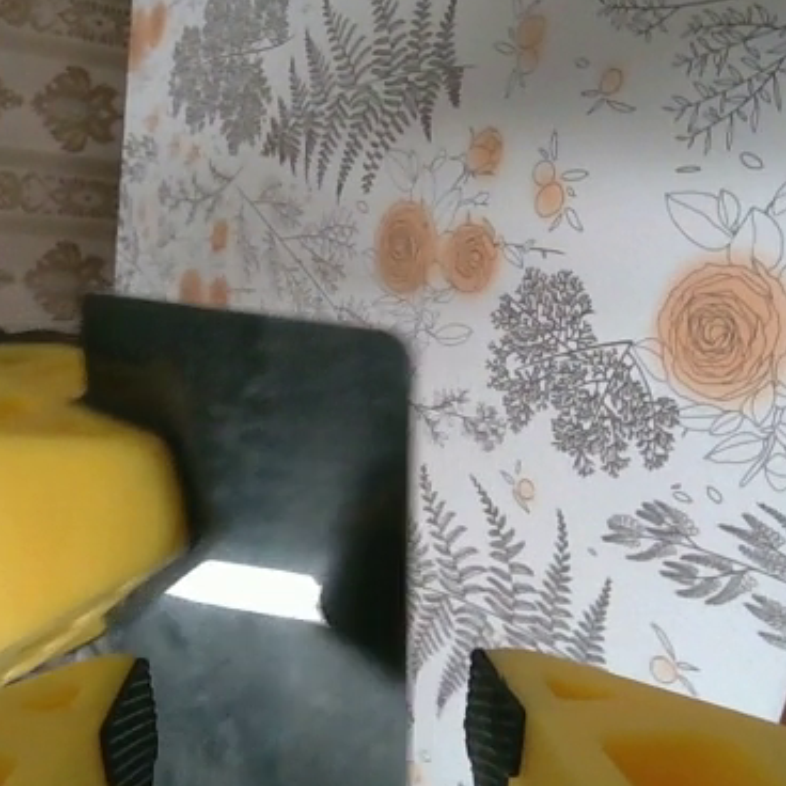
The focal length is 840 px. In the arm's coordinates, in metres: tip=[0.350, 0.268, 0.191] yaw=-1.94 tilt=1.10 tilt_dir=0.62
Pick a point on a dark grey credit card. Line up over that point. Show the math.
Dark grey credit card: at (276, 436)
Where the gripper would land: (335, 683)
Gap right in the picture ≈ 0.000 m
Gap up in the picture ≈ 0.028 m
Picture right, in the arm's axes = (cos(yaw), sin(yaw)) = (cos(-1.94), sin(-1.94)) = (-0.361, -0.933)
Picture up, in the arm's axes = (-sin(yaw), cos(yaw)) = (0.933, -0.361)
Move = gap right · picture right + gap up · picture up = 0.000 · (-0.361, -0.933) + 0.028 · (0.933, -0.361) = (0.026, -0.010) m
New position = tip + move = (0.350, 0.268) + (0.026, -0.010) = (0.376, 0.258) m
Length of the move = √(0.026² + (-0.010)²) = 0.028 m
Lined up before the move (within 0.02 m)? 0.028 ≥ 0.02, so no
